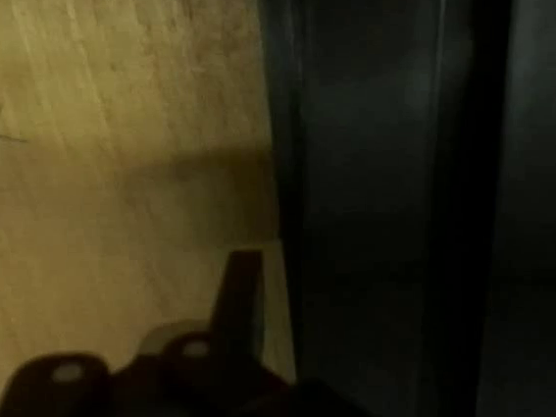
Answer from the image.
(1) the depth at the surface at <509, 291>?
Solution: Around 15 centimetres.
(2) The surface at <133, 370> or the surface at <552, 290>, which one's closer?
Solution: The surface at <133, 370> is closer to the camera.
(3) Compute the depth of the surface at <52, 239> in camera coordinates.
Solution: I'd say 21 centimetres.
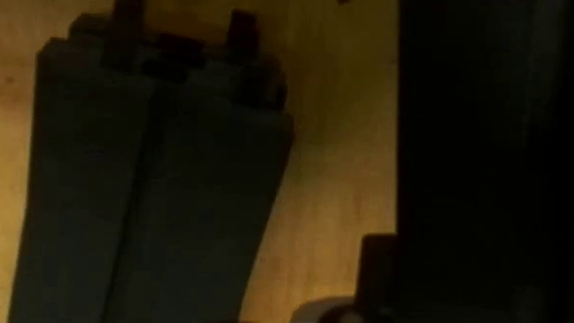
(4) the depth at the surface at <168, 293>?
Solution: Around 23 centimetres.
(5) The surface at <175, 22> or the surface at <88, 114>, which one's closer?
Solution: The surface at <88, 114> is closer to the camera.
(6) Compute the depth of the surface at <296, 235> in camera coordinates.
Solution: I'd say 28 centimetres.
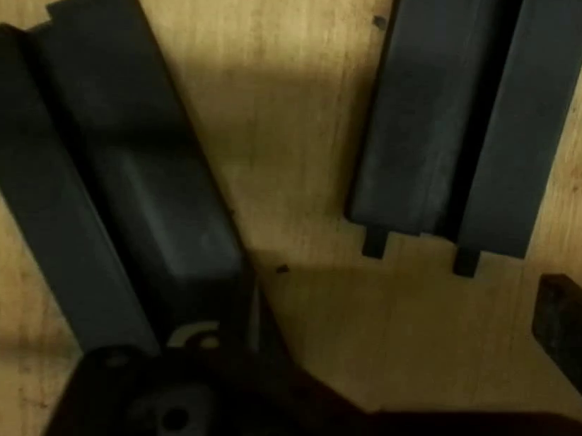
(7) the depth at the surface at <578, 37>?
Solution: Around 16 centimetres.
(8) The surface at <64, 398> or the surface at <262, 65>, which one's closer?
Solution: The surface at <64, 398> is closer to the camera.
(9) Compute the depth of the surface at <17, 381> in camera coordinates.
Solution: I'd say 19 centimetres.
